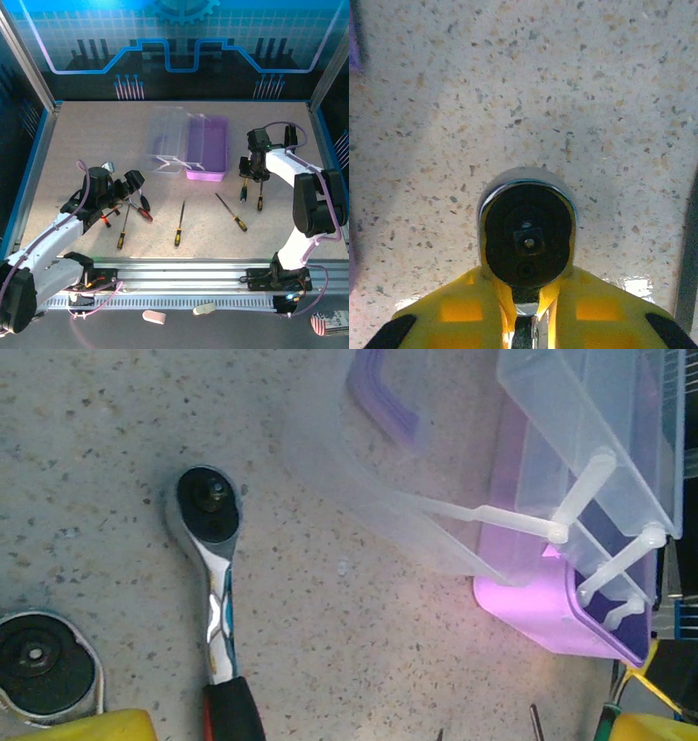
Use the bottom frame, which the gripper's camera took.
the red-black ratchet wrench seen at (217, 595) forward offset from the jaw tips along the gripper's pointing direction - 8 centimeters
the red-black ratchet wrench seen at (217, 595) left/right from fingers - left by 6 centimeters
